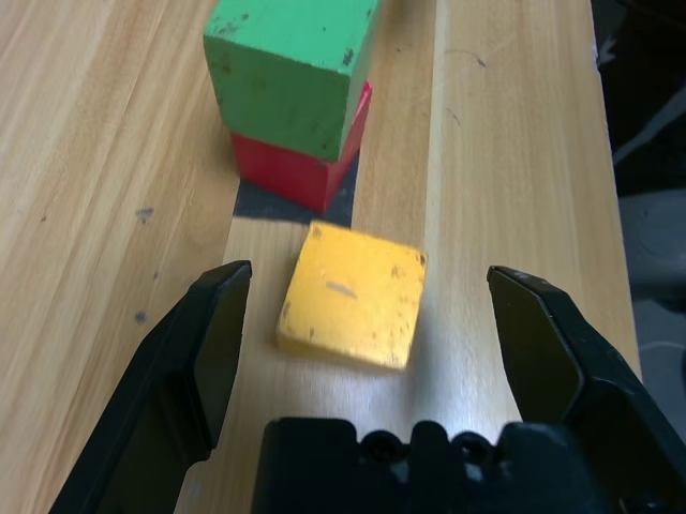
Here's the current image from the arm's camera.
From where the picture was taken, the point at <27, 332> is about 15 cm away.
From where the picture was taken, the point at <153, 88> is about 19 cm away.
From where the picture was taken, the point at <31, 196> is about 17 cm away.
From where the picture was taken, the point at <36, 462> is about 14 cm away.
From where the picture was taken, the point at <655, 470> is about 6 cm away.
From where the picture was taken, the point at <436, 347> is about 16 cm away.
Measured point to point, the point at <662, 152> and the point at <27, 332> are 102 cm apart.
